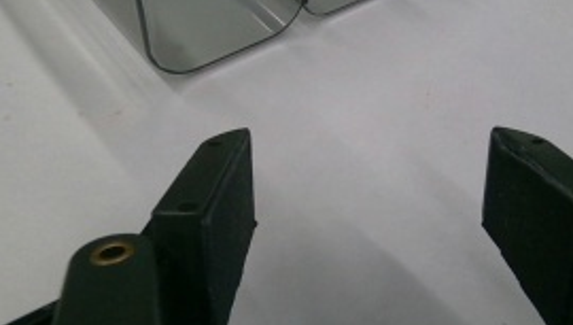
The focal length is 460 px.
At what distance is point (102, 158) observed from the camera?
0.441 ft

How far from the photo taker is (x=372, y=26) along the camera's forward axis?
0.18 meters

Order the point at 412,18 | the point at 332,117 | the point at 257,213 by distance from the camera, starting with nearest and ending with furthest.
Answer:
the point at 257,213, the point at 332,117, the point at 412,18

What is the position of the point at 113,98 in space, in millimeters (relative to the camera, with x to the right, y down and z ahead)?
(-53, -20, 147)

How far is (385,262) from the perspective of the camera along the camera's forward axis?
123 mm

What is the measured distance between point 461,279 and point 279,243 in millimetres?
50

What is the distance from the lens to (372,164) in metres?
0.14

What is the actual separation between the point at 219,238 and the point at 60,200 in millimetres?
71

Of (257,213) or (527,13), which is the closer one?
(257,213)

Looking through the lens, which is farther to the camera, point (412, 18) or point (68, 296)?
point (412, 18)

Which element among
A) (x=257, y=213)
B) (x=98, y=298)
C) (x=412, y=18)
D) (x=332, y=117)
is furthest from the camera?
(x=412, y=18)

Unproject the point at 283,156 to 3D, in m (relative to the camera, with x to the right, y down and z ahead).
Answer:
(-0.001, -0.002, 0.140)

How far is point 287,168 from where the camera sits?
5.41 inches

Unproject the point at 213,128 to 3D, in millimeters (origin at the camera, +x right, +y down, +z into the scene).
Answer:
(-22, -11, 143)

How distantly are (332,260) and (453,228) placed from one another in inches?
1.48

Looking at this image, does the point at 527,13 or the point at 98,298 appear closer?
the point at 98,298

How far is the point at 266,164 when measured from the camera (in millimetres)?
138

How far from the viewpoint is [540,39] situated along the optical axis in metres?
0.19

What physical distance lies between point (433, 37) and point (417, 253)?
0.319ft

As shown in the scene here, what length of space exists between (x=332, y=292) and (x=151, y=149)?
65mm

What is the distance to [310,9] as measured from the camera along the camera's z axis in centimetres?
17.0

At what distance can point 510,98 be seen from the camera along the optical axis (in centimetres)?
16.4

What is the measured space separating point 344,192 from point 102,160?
6.9cm
